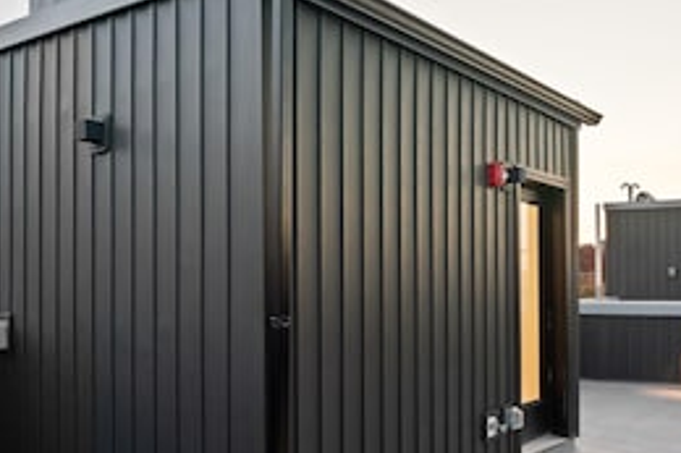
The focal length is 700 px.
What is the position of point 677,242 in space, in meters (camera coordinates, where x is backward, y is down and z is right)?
(-12.12, 0.31, 5.75)

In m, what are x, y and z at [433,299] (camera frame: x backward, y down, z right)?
(-3.88, 0.42, 0.51)

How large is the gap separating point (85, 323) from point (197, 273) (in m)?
0.89

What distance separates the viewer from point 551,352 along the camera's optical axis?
522 cm

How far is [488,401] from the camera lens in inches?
169

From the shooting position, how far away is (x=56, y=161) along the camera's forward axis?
379cm

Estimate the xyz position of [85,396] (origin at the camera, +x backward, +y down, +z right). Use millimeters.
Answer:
(-3487, 868, -1293)

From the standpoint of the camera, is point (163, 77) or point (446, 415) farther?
point (446, 415)

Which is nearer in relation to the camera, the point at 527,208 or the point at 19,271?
the point at 19,271

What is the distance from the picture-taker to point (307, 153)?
3096 millimetres

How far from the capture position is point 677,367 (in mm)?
8393

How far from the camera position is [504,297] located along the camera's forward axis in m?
4.58

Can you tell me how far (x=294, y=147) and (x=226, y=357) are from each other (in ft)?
3.04

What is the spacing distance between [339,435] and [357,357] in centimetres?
38

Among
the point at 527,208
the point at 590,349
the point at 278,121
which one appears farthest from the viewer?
the point at 590,349

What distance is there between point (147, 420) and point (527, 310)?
286 cm

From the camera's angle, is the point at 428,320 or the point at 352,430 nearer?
the point at 352,430

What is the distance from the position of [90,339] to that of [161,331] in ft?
1.81

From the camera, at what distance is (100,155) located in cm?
354

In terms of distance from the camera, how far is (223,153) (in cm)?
298

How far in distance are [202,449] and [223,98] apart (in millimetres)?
1497

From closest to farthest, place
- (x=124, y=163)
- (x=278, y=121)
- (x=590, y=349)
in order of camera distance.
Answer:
(x=278, y=121)
(x=124, y=163)
(x=590, y=349)

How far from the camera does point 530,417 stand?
16.0ft
